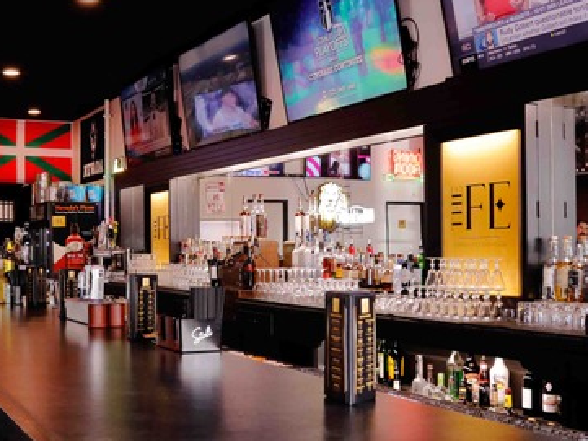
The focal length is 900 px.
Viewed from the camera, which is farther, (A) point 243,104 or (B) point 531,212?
(A) point 243,104

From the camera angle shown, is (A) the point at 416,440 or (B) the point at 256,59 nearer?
(A) the point at 416,440

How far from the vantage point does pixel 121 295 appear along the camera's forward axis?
17.3 ft

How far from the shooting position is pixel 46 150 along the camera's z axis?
12.9 metres

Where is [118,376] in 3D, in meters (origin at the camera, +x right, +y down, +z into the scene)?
(-0.47, 0.41, 2.34)

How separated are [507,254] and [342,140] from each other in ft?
5.49

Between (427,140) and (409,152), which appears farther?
(409,152)

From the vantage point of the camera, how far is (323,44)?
6.20 metres

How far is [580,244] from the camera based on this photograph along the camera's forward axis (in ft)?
14.1

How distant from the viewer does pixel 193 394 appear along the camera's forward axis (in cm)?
208

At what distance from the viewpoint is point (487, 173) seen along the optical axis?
5128 millimetres

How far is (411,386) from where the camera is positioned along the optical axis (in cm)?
453

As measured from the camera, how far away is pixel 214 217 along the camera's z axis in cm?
1066

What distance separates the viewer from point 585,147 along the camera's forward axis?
5882 mm

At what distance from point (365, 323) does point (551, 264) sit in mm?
2801

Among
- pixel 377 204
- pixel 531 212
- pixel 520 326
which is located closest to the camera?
pixel 520 326

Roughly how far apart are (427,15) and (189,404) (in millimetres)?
4013

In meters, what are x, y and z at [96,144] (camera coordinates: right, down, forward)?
(-2.63, -1.02, 11.77)

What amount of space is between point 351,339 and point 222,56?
6.12 m

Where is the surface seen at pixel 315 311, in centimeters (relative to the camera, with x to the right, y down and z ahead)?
(11, 51, 503)

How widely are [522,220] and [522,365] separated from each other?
3.35 ft

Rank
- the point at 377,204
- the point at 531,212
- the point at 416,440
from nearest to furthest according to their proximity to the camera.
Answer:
the point at 416,440, the point at 531,212, the point at 377,204

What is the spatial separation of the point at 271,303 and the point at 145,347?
256 centimetres
